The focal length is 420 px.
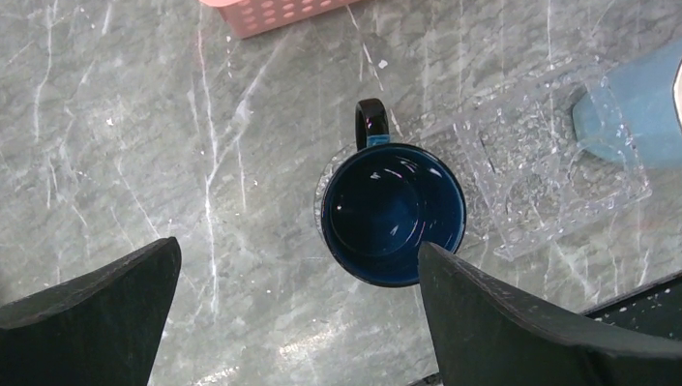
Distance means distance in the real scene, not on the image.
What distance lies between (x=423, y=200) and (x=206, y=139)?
0.588 ft

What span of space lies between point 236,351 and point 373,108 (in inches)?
8.84

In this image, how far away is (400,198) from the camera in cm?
33.3

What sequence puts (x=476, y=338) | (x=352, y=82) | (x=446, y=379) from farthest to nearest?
(x=352, y=82) → (x=446, y=379) → (x=476, y=338)

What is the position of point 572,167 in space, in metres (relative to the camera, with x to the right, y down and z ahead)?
(0.192, -0.021, 0.359)

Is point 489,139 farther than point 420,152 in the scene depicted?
Yes

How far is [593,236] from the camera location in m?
0.362

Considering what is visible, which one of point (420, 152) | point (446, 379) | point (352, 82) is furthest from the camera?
point (352, 82)

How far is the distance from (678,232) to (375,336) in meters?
0.271

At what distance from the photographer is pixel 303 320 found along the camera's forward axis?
13.47 inches

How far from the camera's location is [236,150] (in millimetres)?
338

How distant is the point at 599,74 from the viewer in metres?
0.272

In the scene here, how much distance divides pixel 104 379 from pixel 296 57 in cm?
29.3

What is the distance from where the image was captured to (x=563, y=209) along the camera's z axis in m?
0.360

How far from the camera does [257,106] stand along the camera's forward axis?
33.9cm

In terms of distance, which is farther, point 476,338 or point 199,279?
point 199,279

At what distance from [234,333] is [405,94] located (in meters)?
0.242

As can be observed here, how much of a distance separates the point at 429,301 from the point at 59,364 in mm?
102

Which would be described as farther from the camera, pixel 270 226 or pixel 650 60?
pixel 270 226

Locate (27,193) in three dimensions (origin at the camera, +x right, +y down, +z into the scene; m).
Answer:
(-0.258, 0.000, 0.324)

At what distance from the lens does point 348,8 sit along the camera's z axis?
1.133 feet

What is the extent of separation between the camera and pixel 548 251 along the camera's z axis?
1.176 feet

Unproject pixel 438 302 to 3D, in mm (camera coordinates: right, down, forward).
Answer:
(29, 33, 126)
